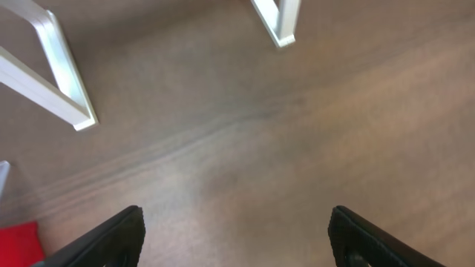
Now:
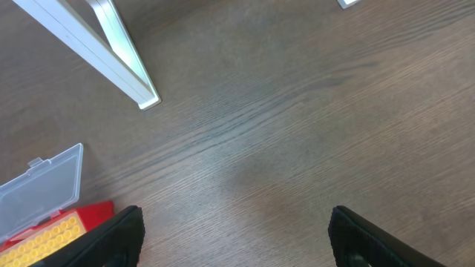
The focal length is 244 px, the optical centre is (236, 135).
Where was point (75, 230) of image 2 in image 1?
out of view
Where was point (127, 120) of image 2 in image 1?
[61, 140]
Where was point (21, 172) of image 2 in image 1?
out of view
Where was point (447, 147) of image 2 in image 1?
[359, 179]
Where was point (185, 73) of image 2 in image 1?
[126, 96]
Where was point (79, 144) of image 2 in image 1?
[6, 163]
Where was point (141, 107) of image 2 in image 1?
[76, 128]
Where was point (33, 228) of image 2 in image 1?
out of view
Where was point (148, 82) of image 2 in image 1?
[84, 104]
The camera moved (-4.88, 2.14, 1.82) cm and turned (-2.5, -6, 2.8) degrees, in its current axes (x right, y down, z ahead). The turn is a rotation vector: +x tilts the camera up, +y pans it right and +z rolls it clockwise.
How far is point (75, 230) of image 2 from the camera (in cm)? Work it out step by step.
In image 1: out of view, so can't triangulate
Depth by eye ≈ 23.6 cm
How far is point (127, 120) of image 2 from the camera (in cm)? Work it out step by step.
In image 1: (61, 140)
Lens distortion: small
Without the rotation = (61, 140) rotated by (2.5, 6, -2.8) degrees = (97, 137)
Disparity in x = 97 - 127 = -30 px
Pixels from centre = 97 - 236 = -139 px
Depth = (focal length · move right - pixels from centre · move ahead) / disparity = (244 · (-4.88) - (-139) · 1.82) / (-30) = (-1190.72 - (-252.98)) / (-30) = -937.74 / (-30) = 31.3 cm
